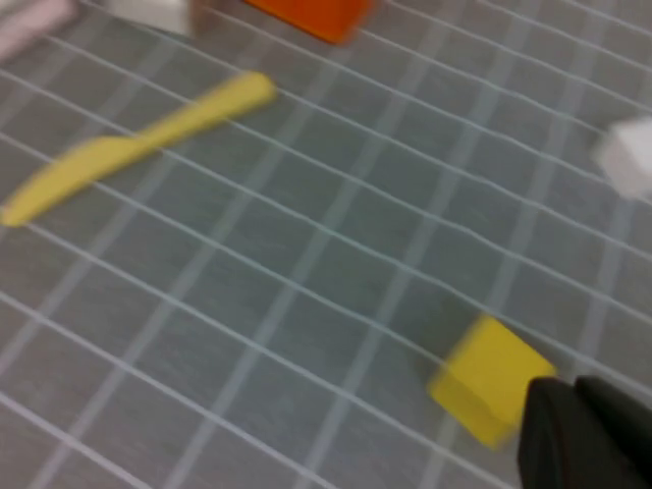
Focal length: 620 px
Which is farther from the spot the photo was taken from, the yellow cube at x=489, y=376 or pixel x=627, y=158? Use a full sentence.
Of the yellow cube at x=489, y=376 and pixel x=627, y=158, the more distant from the viewpoint is pixel x=627, y=158.
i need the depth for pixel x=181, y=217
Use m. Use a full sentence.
The photo places pixel x=181, y=217 at a depth of 0.338m.
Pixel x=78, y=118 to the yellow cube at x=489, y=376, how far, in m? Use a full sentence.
The distance from pixel x=78, y=118 to the yellow cube at x=489, y=376 is 0.271m.
